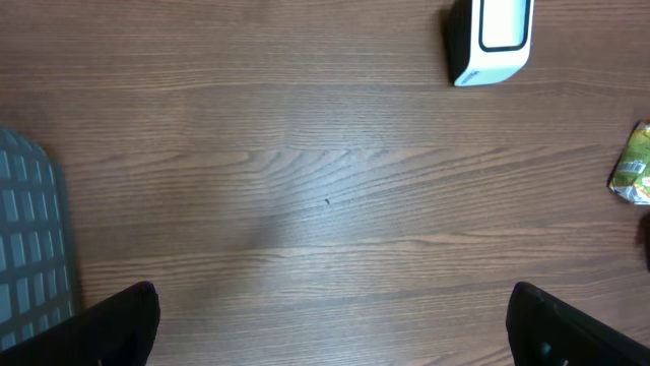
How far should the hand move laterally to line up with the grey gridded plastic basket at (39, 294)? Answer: Best guess: 0.247 m left.
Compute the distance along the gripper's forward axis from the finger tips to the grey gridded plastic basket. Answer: About 0.139 m, forward only.
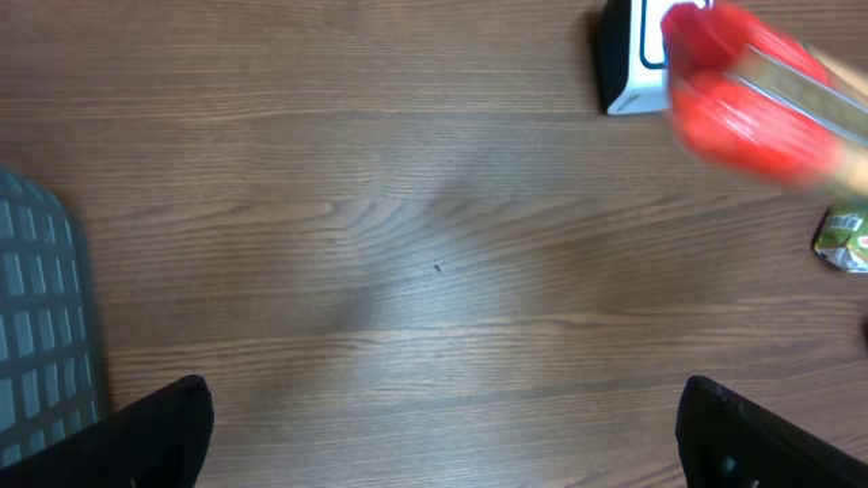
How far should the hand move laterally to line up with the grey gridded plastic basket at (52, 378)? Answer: Best guess: 0.249 m left.
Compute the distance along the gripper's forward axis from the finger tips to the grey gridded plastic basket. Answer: About 0.145 m, forward only.
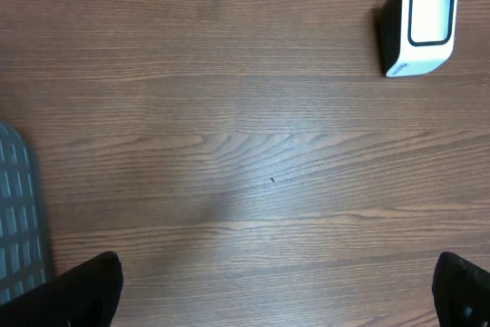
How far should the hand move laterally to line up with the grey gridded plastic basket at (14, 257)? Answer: Best guess: 0.249 m left.
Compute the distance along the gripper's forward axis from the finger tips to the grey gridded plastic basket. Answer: About 0.143 m, forward only.
